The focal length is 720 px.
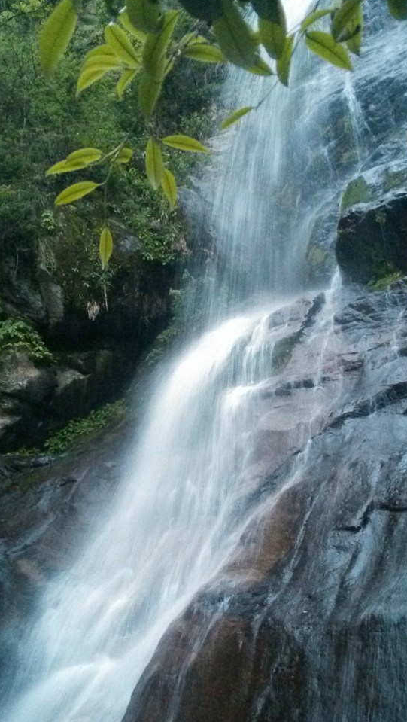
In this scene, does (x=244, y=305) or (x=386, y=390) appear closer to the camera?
(x=386, y=390)

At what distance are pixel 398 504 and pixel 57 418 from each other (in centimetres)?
646

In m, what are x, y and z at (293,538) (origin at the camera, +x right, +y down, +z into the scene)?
(0.67, 1.32, 5.31)

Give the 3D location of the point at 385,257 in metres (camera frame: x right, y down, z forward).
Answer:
(2.31, -1.31, 9.24)

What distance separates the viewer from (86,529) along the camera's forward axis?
8.18 meters

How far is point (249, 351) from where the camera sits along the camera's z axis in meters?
9.41

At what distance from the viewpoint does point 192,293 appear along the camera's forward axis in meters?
12.0

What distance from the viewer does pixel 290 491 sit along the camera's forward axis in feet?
19.4

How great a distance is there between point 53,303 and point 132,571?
16.4ft

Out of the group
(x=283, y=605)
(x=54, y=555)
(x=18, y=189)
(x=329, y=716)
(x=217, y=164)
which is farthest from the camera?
(x=217, y=164)

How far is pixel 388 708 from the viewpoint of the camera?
359 centimetres

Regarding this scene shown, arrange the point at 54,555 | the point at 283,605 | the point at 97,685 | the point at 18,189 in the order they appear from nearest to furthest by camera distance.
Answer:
the point at 283,605, the point at 97,685, the point at 54,555, the point at 18,189

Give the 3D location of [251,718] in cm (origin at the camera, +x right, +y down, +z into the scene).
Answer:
(27, 203, 400)

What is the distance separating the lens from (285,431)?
7186mm

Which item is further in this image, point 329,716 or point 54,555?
point 54,555

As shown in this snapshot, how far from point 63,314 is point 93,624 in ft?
17.5

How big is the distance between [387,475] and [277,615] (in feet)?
4.91

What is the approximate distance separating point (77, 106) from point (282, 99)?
4.39m

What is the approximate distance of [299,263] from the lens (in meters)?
11.8

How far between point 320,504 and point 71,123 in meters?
9.41

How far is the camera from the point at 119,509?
8.35 metres

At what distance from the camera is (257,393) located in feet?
27.3

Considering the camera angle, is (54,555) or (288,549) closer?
(288,549)
